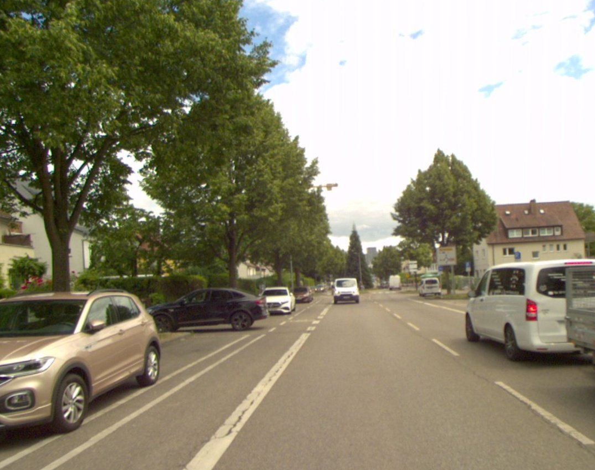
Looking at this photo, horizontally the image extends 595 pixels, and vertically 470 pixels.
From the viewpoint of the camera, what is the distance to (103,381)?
6.31m

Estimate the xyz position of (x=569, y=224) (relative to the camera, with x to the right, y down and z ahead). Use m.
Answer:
(41.06, -1.62, 72.33)

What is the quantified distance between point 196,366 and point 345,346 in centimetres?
406

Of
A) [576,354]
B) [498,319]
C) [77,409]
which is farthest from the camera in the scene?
[498,319]

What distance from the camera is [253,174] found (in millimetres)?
25239

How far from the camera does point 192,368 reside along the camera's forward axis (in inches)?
421

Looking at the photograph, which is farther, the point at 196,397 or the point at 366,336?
the point at 366,336

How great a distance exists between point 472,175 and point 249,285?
75.3 ft

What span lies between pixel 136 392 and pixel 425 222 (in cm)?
3659

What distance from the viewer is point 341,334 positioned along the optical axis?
16.0 m

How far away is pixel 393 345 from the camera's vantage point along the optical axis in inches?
501

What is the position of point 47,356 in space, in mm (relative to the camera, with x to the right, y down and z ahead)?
(-2681, 1351, 5712)

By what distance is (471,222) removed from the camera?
1583 inches

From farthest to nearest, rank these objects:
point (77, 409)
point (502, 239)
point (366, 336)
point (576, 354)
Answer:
1. point (502, 239)
2. point (366, 336)
3. point (576, 354)
4. point (77, 409)

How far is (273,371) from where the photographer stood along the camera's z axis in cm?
973

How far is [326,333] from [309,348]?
3.97 metres

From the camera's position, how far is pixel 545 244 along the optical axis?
73657 millimetres

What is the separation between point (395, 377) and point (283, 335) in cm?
827

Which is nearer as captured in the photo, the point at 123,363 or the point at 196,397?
the point at 123,363

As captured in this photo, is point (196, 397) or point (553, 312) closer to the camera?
point (553, 312)

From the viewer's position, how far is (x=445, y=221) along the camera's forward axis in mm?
41367

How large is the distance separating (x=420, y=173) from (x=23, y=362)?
139ft

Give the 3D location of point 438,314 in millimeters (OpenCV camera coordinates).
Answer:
(6709, 3722, 22775)
